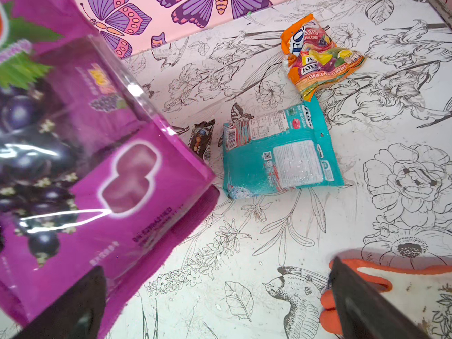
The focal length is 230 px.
<question>From the camera's view, can you rule out the orange glove near [424, 294] being to the right of the teal packet near [278, 158]?</question>
<answer>no</answer>
<question>Sideways bump of the teal packet near [278, 158] with the gripper: trailing edge is right or left, camera view?</question>
<answer>left</answer>
<question>Suppose the orange glove near [424, 294] gets packed so it sits right over the brown wrapper near [201, 139]. In the photo, does the orange glove near [424, 294] move right or left?</question>
<answer>left</answer>
